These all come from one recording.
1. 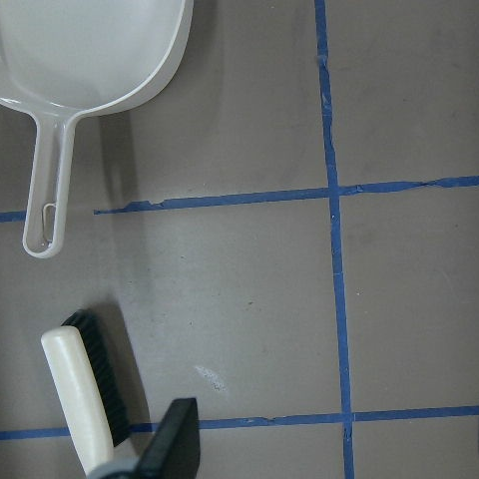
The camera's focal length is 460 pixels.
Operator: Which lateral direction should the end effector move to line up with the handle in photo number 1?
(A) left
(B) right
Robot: A
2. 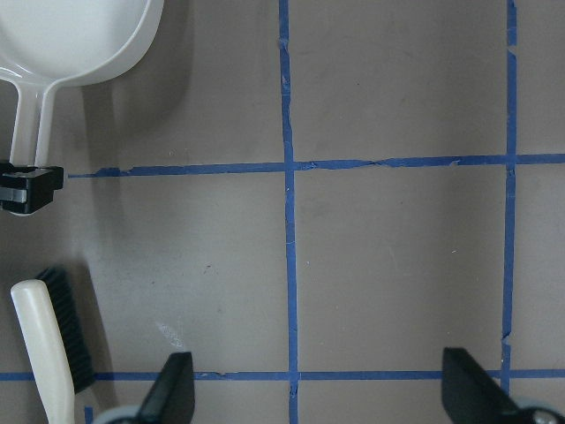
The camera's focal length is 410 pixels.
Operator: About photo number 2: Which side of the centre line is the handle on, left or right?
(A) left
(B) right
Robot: A
